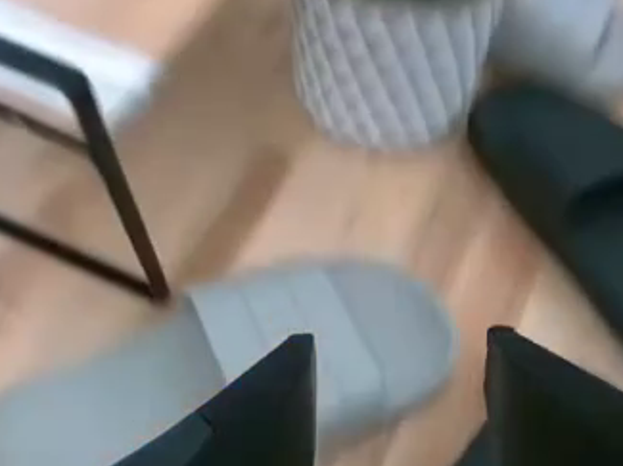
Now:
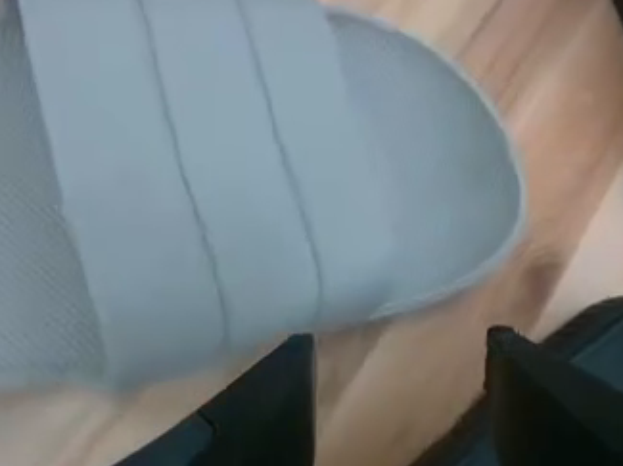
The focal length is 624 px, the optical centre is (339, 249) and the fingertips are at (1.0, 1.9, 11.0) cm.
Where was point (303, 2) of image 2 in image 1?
[313, 270]
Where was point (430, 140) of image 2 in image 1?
[396, 316]
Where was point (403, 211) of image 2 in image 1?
[388, 356]
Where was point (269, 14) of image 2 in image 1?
[299, 282]
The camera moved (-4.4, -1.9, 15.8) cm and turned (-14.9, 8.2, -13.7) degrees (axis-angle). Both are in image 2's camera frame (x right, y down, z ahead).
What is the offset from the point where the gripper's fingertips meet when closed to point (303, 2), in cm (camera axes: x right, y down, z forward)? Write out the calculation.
In image 1: (313, 270)
Lens distortion: small
Corrected for the turn = (313, 270) rotated by (14.9, -8.2, 13.7) degrees = (236, 87)
Shift in y = 87 − 2 = 85 px
Pixels from centre = 87 − 249 = -162 px
Depth = (focal length × move down − pixels from centre × move ahead) / shift = (624 × (-1.9) − (-162) × 15.8) / 85 = (-1185.6 − (-2559.6)) / 85 = 1374 / 85 = 16.2 cm
Right of the camera = (x − centre x) × depth / focal length = (303 − 339) × 16.2 / 624 = -0.9 cm
Down from the camera = (y − centre y) × depth / focal length = (2 − 249) × 16.2 / 624 = -6.4 cm
From the fingertips = (right, down, depth) − fingertips = (-0.9, -6.4, 16.2) − (1.0, 1.9, 11.0) = (-1.9, -8.3, 5.2) cm
If I closed now, would that point be between the fingertips? no
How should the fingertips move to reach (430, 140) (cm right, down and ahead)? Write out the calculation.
In image 1: (396, 316)
Lens distortion: small
Corrected for the turn = (396, 316) rotated by (14.9, -8.2, 13.7) degrees = (309, 155)
Shift in x = 309 − 430 = -121 px
Pixels from centre = 309 − 339 = -30 px
Depth = (focal length × move right − pixels from centre × move ahead) / shift = (624 × (-4.4) − (-30) × 15.8) / (-121) = (-2745.6 − (-474)) / (-121) = -2271.6 / (-121) = 18.8 cm
Right of the camera = (x − centre x) × depth / focal length = (430 − 339) × 18.8 / 624 = 2.7 cm
Down from the camera = (y − centre y) × depth / focal length = (140 − 249) × 18.8 / 624 = -3.3 cm
From the fingertips = (right, down, depth) − fingertips = (2.7, -3.3, 18.8) − (1.0, 1.9, 11.0) = (1.7, -5.2, 7.8) cm
If I closed now, would that point be between the fingertips? no
